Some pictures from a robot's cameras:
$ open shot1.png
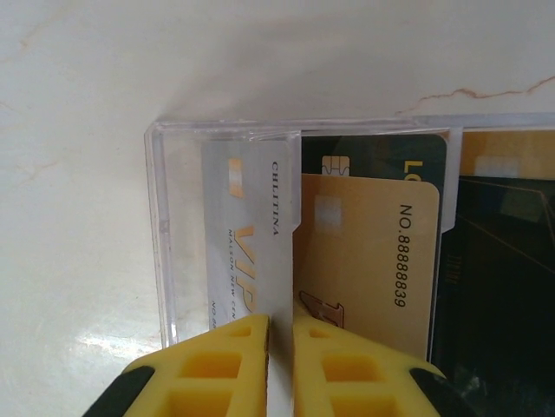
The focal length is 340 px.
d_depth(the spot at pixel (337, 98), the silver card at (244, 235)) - 2 cm
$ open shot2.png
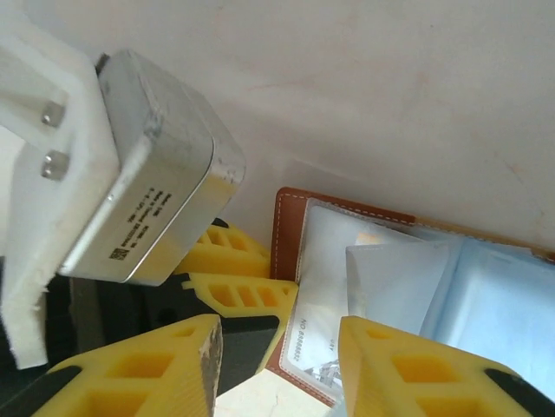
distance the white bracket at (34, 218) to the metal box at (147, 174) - 3 cm
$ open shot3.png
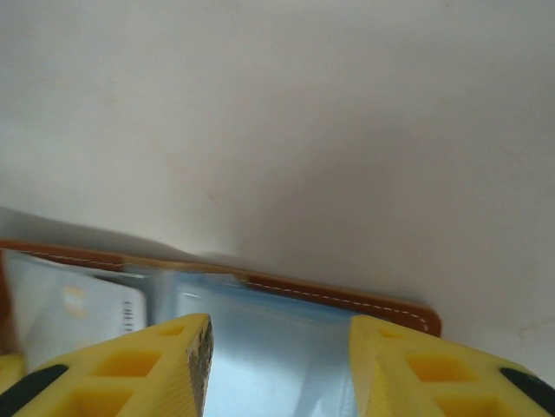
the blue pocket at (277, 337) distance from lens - 11 cm
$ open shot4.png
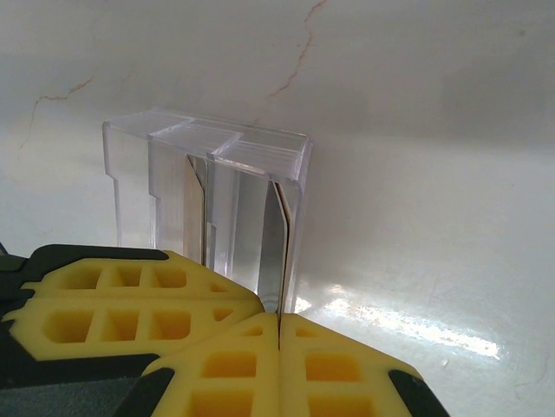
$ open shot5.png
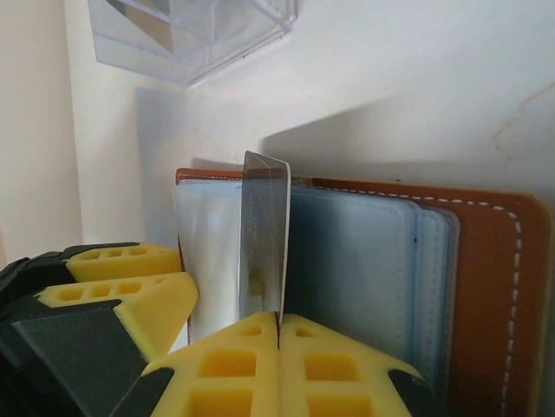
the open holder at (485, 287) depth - 7 cm
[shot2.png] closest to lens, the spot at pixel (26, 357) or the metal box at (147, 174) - The metal box at (147, 174)
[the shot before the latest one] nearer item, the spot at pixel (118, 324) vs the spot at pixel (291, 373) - The spot at pixel (291, 373)
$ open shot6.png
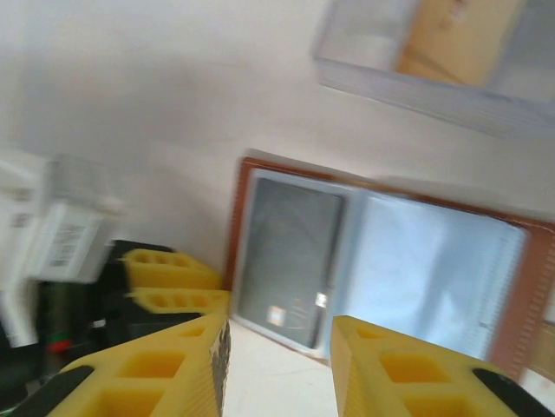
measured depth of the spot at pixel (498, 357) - 15 cm
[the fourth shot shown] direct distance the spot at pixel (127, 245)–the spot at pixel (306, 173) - 15 cm
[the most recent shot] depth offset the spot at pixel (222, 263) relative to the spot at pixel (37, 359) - 8 cm
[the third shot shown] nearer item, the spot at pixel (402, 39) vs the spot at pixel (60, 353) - The spot at pixel (402, 39)
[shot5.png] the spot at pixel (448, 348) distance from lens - 7 cm
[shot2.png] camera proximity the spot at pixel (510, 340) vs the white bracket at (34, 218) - The white bracket at (34, 218)
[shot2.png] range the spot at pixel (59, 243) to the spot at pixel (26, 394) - 3 cm
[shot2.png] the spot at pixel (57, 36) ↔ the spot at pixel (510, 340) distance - 33 cm
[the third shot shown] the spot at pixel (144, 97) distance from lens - 11 cm
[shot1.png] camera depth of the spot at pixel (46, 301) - 14 cm
